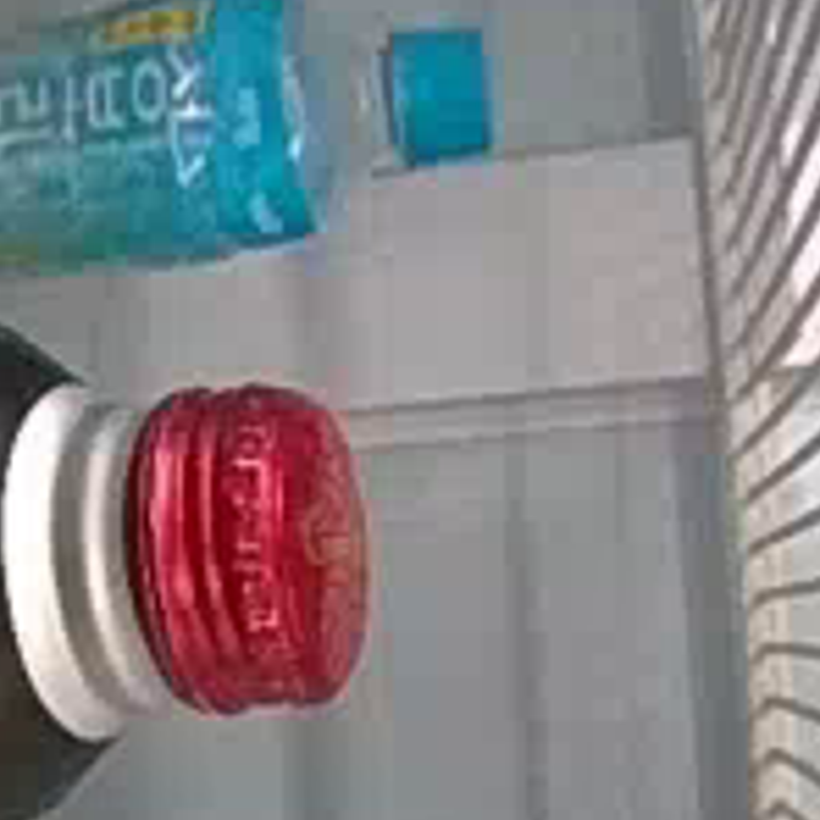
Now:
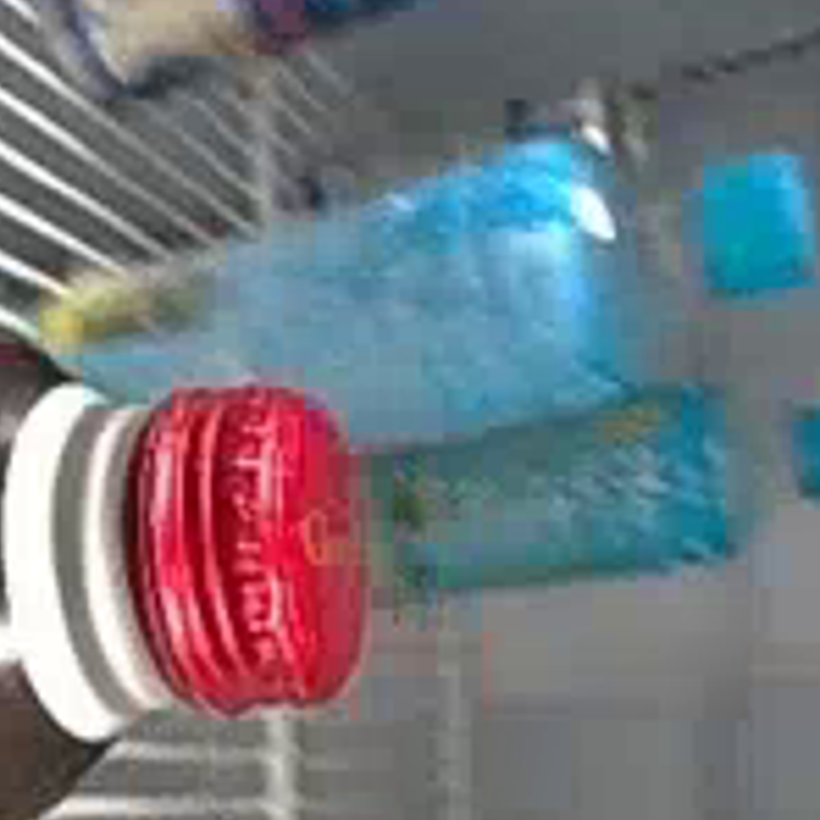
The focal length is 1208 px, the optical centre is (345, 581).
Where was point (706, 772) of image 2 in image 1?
hidden
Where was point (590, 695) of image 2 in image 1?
hidden
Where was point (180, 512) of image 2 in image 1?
moved
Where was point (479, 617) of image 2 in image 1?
hidden
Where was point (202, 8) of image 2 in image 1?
out of view
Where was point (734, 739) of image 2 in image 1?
hidden
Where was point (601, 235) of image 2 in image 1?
out of view
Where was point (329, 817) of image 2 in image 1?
out of view
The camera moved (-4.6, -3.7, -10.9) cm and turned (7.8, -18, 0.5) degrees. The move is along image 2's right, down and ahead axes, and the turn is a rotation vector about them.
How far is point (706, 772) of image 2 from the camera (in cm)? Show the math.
Match in image 1: hidden, so can't triangulate
Estimated depth: about 53.5 cm
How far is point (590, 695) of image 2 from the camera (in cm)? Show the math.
Match in image 1: hidden, so can't triangulate
Estimated depth: about 56.2 cm
